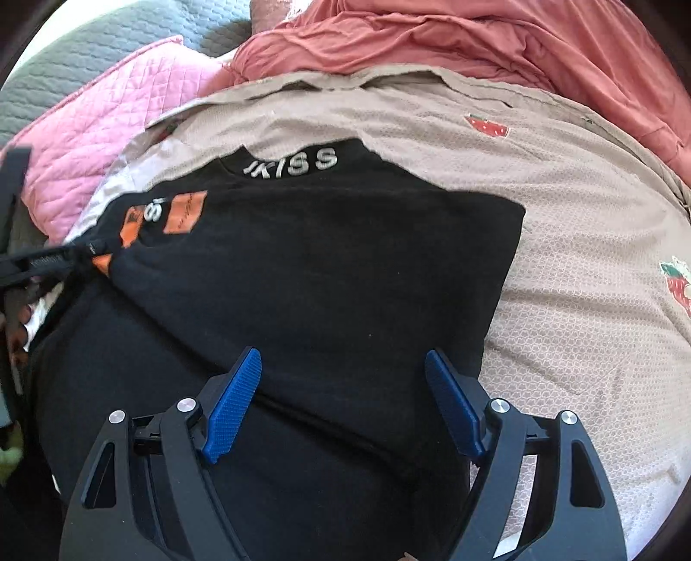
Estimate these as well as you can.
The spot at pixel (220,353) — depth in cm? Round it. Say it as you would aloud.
twelve centimetres

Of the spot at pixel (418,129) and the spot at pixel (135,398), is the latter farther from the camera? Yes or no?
no

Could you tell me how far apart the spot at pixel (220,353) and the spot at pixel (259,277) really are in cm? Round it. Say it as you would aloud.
five centimetres

